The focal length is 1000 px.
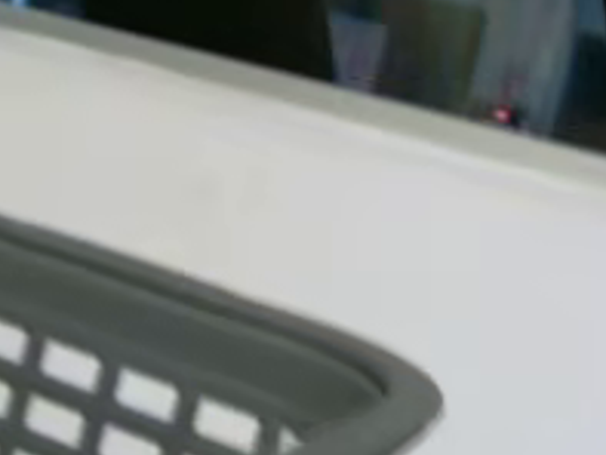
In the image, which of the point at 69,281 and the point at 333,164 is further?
the point at 333,164

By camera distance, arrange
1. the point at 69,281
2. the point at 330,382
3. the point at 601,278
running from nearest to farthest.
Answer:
1. the point at 330,382
2. the point at 69,281
3. the point at 601,278

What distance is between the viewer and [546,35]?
659 millimetres

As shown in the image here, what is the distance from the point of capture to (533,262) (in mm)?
626

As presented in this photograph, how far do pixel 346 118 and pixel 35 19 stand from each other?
0.25m

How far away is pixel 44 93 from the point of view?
0.73m

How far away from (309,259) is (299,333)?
30.5 centimetres

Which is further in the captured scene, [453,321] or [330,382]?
[453,321]

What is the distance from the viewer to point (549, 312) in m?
0.62

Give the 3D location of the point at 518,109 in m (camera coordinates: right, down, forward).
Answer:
(0.147, -0.080, 0.666)

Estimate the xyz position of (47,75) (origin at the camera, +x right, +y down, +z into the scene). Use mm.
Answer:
(-180, -109, 725)

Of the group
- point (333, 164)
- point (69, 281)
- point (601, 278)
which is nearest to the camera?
point (69, 281)

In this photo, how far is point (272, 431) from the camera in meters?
0.36

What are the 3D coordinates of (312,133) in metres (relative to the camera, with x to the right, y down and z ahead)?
(0.007, -0.063, 0.668)

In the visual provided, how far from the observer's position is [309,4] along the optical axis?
0.71 m

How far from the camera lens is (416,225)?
64.9cm

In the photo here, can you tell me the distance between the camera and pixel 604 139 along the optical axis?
2.132ft

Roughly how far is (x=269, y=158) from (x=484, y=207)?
0.488 ft

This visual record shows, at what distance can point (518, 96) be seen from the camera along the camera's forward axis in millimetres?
666

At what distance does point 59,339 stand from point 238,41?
0.38 m

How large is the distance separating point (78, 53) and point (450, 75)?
10.38 inches

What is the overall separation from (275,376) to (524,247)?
0.30 m
